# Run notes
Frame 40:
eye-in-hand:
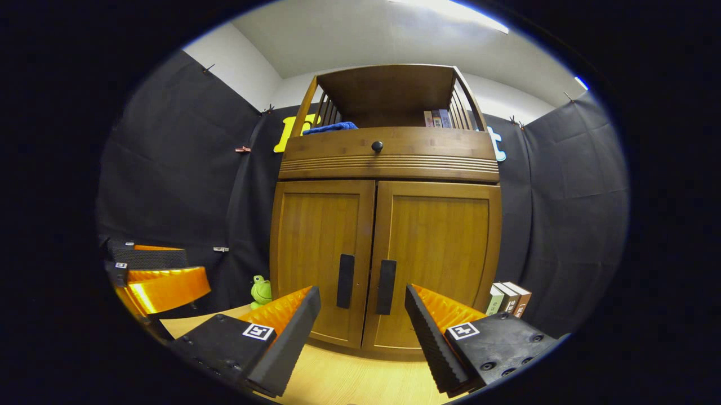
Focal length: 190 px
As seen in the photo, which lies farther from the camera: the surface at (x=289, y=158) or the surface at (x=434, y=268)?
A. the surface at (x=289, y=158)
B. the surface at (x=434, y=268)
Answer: A. the surface at (x=289, y=158)
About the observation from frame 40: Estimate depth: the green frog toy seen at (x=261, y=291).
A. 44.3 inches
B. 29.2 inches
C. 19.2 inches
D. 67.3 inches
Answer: C. 19.2 inches
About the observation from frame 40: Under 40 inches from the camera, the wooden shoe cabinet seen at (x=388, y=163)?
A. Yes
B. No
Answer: A. Yes
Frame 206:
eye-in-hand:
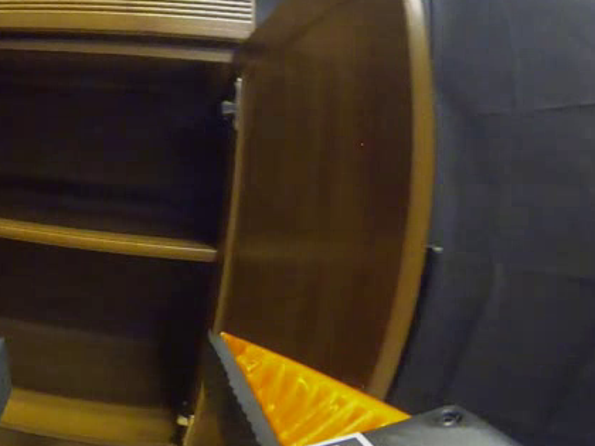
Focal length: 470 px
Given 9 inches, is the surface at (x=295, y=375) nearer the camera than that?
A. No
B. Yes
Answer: B. Yes
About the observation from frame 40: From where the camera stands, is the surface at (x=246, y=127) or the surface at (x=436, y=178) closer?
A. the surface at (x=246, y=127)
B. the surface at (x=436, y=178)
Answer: B. the surface at (x=436, y=178)
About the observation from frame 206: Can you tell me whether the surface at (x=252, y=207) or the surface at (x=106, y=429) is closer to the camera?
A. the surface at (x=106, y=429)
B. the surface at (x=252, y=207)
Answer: B. the surface at (x=252, y=207)
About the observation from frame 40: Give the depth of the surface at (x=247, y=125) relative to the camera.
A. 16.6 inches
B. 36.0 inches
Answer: B. 36.0 inches
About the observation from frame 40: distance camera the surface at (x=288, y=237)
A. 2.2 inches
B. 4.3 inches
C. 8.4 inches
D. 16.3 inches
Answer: D. 16.3 inches
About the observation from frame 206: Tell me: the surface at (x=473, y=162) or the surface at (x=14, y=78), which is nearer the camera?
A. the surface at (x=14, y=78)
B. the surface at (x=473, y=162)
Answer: A. the surface at (x=14, y=78)
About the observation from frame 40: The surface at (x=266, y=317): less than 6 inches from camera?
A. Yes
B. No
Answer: A. Yes
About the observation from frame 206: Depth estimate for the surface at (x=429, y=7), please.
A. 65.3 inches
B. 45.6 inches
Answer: B. 45.6 inches
